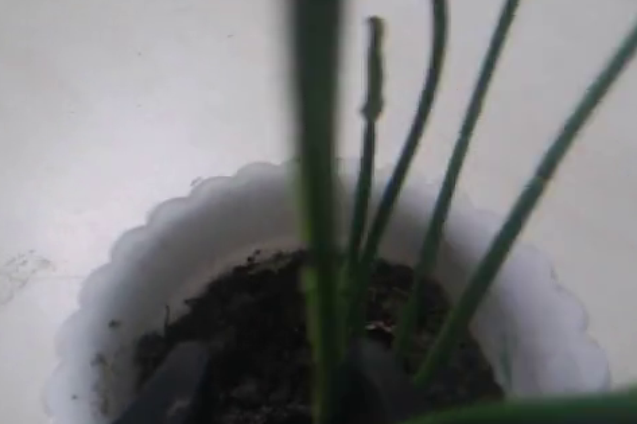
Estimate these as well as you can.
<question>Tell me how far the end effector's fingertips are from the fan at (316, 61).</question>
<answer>I can't tell, because I don't see any fan.</answer>
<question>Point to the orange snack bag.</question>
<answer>I don't see any orange snack bag in this image.</answer>
<question>Give a pixel on the soil, and its distance along the optical axis in millimeters.</question>
<answer>(252, 321), 182 millimeters</answer>
<question>Point to a pot.</question>
<answer>(143, 269)</answer>
